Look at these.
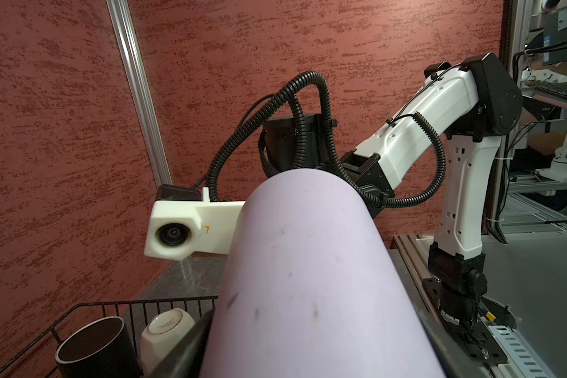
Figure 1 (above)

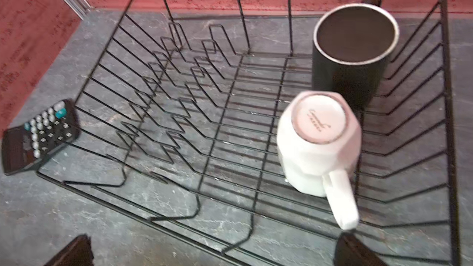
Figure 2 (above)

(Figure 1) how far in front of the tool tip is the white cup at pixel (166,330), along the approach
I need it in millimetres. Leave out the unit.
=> 163
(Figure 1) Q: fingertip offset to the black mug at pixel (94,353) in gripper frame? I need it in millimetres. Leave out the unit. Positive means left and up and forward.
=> (303, -263, 144)
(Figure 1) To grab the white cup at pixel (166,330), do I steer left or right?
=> left
